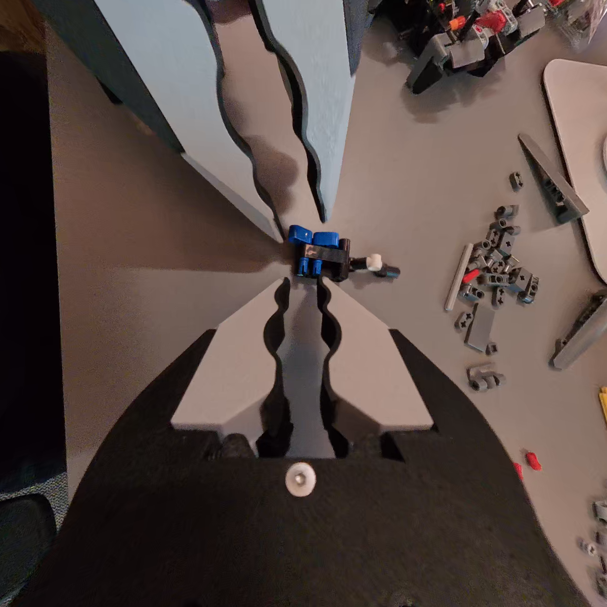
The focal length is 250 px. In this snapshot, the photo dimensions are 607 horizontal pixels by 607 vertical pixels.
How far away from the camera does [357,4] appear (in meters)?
0.08

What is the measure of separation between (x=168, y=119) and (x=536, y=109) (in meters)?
0.32

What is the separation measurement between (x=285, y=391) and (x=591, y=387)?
24.5 cm

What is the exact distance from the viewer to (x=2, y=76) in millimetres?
221

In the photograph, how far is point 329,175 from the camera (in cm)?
12.0

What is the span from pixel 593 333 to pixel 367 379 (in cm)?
24.0

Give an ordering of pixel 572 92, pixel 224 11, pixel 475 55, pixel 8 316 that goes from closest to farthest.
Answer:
pixel 224 11
pixel 8 316
pixel 475 55
pixel 572 92

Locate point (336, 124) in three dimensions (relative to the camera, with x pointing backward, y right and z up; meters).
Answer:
(-0.105, 0.014, 0.073)

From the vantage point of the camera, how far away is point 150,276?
5.52 inches

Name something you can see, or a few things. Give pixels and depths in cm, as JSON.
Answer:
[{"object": "assembly", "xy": [323, 254], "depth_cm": 14.7}, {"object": "part-built model", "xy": [476, 39], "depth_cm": 18.1}]

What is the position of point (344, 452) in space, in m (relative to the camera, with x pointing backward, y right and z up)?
(-0.151, 0.024, -0.089)

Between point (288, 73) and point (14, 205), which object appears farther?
point (14, 205)

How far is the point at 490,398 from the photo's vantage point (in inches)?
7.07

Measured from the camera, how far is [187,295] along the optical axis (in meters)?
0.14

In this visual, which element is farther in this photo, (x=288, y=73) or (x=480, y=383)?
(x=480, y=383)

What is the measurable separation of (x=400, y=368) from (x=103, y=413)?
0.14 meters

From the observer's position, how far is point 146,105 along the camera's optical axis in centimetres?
8.5

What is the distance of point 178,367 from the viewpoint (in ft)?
0.26
